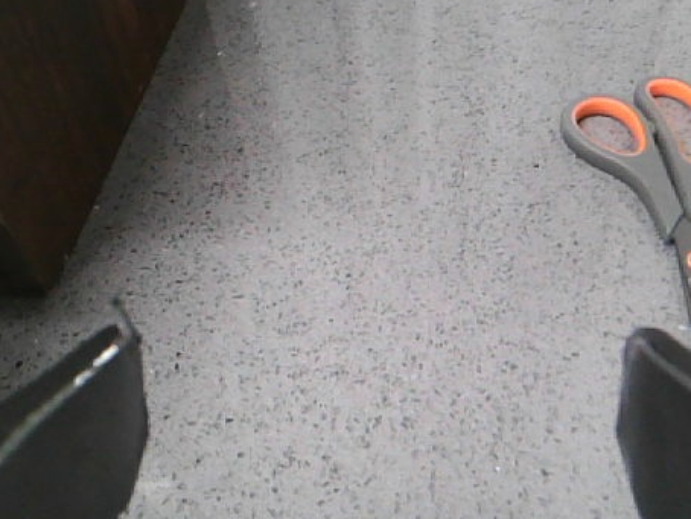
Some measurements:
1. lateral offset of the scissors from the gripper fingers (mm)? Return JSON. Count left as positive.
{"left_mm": -132}
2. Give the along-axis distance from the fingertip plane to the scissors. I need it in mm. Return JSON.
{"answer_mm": 216}
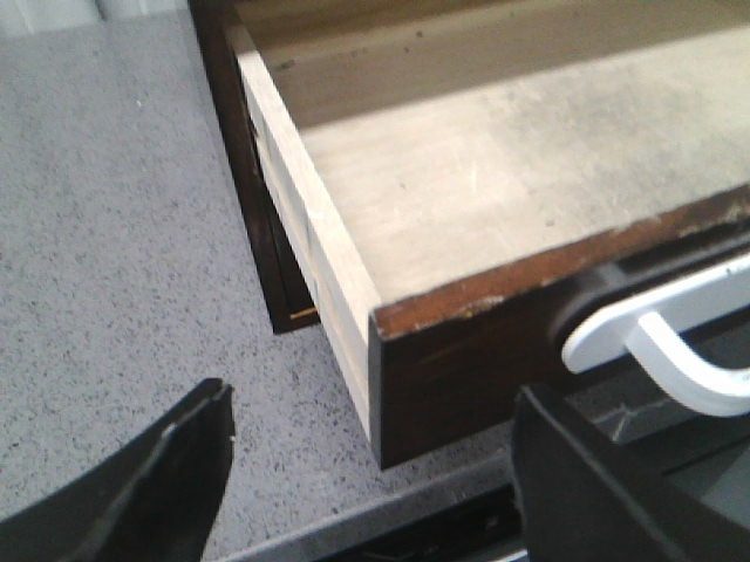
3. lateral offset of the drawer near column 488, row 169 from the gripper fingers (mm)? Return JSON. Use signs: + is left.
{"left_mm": -57}
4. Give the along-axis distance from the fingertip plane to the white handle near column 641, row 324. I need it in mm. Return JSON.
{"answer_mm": 47}
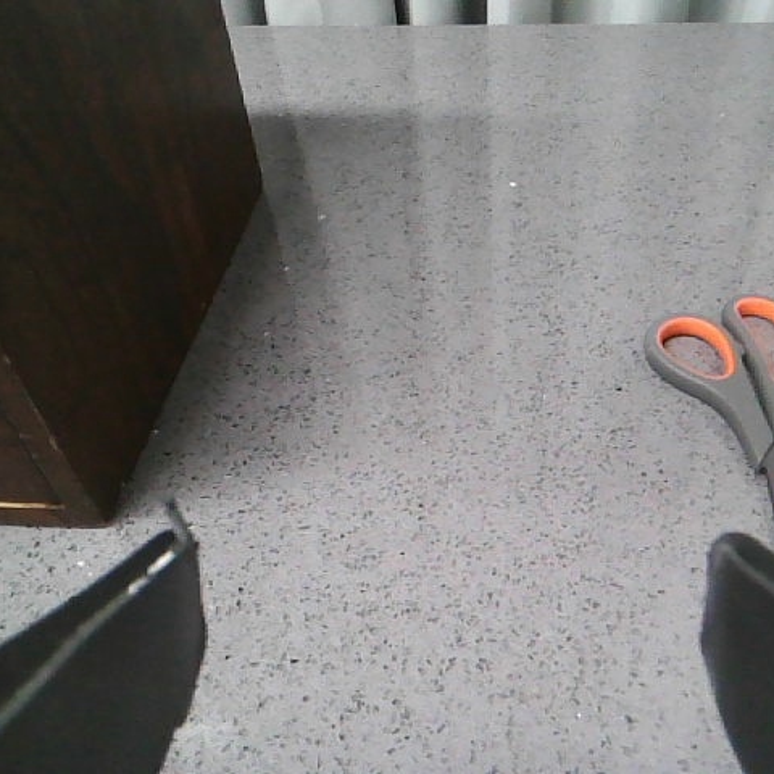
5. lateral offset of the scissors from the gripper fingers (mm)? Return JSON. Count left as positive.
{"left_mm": -133}
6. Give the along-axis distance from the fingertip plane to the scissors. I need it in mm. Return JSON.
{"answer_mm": 211}
